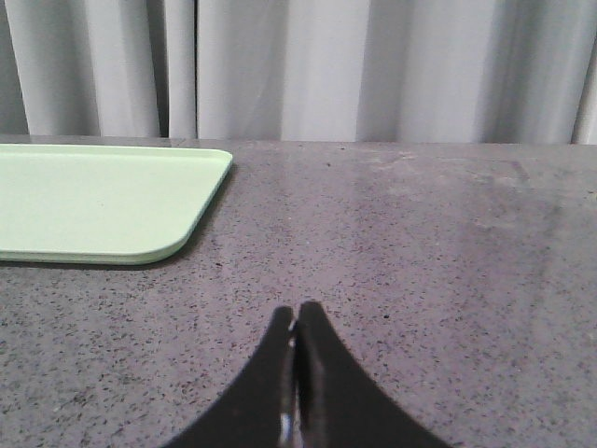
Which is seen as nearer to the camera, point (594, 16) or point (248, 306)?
point (248, 306)

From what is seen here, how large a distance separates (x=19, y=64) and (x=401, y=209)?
0.565 meters

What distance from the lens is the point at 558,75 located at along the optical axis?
0.611 metres

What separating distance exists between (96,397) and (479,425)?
0.175m

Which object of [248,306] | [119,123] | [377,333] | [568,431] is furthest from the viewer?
[119,123]

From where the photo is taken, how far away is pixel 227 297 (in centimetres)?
29.3

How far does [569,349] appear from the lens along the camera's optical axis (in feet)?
0.823

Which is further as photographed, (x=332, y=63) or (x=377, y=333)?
(x=332, y=63)

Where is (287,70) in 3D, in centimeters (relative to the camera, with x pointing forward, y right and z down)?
(64.0, -1.1, -19.8)

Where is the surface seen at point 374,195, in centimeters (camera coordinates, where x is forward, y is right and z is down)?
(46.0, 7.9, -1.8)

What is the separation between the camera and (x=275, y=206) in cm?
43.2

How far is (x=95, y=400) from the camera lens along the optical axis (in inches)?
8.47

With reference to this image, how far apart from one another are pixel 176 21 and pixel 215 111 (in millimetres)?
125

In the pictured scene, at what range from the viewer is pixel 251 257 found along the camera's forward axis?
341 millimetres

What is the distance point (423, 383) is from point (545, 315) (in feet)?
0.338

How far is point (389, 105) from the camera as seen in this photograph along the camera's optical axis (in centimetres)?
65.4

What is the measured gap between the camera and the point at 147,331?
0.261 m

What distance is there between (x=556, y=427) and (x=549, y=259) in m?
0.167

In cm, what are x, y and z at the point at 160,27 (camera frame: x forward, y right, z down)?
(62.8, -18.3, -25.2)

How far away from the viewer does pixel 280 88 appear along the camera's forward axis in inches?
25.68

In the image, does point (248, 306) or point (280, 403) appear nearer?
point (280, 403)

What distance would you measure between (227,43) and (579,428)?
57.4 centimetres

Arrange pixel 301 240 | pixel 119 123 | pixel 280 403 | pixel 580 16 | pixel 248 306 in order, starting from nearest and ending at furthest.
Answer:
1. pixel 280 403
2. pixel 248 306
3. pixel 301 240
4. pixel 580 16
5. pixel 119 123
